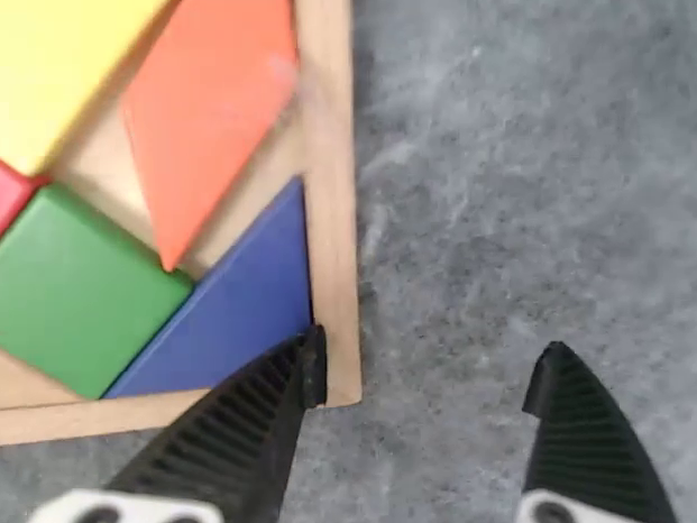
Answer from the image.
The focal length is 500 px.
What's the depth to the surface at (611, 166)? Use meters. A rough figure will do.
0.13 meters
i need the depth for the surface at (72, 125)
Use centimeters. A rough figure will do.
11 centimeters
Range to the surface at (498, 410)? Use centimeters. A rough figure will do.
15 centimeters
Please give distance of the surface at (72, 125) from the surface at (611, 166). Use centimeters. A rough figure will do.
13 centimeters
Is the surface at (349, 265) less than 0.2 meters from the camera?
yes
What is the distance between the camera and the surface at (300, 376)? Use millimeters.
117 millimeters
